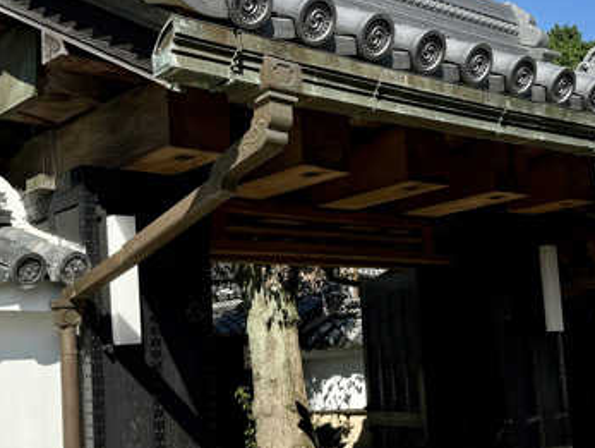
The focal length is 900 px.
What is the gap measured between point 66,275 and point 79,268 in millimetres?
93

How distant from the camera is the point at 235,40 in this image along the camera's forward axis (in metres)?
3.65

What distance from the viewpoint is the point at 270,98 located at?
374cm

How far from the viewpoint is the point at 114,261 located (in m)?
4.77

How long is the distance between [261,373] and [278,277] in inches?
60.4

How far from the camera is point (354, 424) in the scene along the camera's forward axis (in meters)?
15.6

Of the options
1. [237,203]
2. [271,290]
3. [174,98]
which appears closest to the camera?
[174,98]

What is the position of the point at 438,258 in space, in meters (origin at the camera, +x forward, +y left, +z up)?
(8.12, -1.27, -0.31)

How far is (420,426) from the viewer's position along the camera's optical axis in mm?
8611

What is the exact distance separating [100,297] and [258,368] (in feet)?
29.5

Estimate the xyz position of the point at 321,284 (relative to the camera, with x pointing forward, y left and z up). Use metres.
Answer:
(19.57, -0.52, -1.31)

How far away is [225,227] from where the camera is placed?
21.4 ft

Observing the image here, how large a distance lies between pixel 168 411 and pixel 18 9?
8.01ft

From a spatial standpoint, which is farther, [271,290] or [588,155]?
[271,290]

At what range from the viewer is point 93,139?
543 cm

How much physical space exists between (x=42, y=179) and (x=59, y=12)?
139 centimetres

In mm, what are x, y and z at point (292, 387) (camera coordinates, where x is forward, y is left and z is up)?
(13980, 80, -2548)

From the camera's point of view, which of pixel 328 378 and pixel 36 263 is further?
pixel 328 378

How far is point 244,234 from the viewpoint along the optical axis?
6678mm

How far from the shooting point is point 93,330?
5.18 metres

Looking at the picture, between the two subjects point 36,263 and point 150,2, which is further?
point 36,263

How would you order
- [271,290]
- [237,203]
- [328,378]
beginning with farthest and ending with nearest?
[328,378], [271,290], [237,203]

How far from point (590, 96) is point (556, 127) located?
1.19ft
